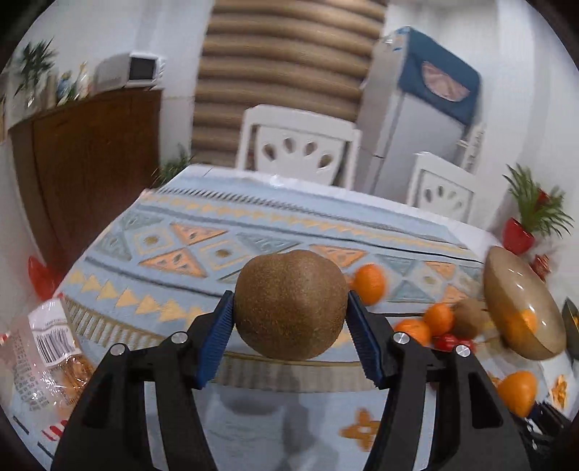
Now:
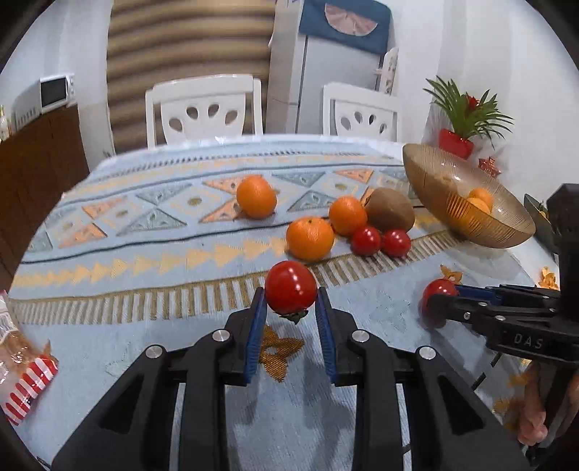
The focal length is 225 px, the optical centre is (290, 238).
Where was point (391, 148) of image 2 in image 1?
[466, 235]
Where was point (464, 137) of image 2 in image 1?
[527, 231]
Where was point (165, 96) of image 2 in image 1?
[266, 120]
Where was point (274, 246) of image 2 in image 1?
hidden
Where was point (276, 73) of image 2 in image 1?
[364, 120]
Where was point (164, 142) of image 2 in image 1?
[252, 166]
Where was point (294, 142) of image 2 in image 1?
[388, 211]
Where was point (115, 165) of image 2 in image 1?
[205, 178]
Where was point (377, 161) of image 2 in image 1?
[457, 253]
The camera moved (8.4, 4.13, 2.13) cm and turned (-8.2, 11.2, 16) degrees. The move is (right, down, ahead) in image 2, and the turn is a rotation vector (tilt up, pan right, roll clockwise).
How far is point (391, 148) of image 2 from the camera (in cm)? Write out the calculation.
Match in image 1: (466, 235)
Lens distortion: too large to triangulate
Depth by eye ≈ 58.9 cm
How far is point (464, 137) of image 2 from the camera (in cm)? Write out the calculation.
Match in image 1: (527, 231)
Lens distortion: too large to triangulate
Depth by eye ≈ 57.8 cm
